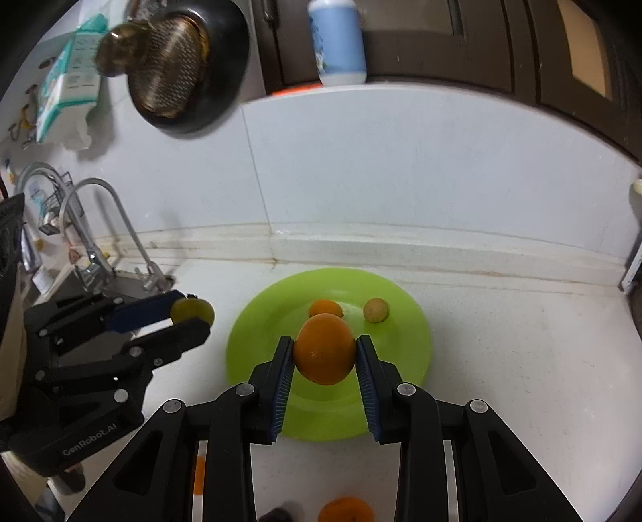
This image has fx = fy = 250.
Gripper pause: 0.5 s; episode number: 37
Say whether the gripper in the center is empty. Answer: No, it isn't.
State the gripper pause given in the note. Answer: The gripper pause is 0.5 s.
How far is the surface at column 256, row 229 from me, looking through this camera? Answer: about 378 millimeters
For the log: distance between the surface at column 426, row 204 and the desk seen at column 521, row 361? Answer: about 228 millimeters
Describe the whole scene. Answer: A black gripper holds a round orange fruit over a green plate on a white kitchen counter, with smaller round fruits on the plate. Another black gripper on the left holds a yellowish-green round item near the sink and faucet. A dark pan and a strainer hang on the white wall, with dark cabinets above.
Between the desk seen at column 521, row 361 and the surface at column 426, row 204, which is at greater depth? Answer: the surface at column 426, row 204
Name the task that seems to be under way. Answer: Moving fruit with grippers
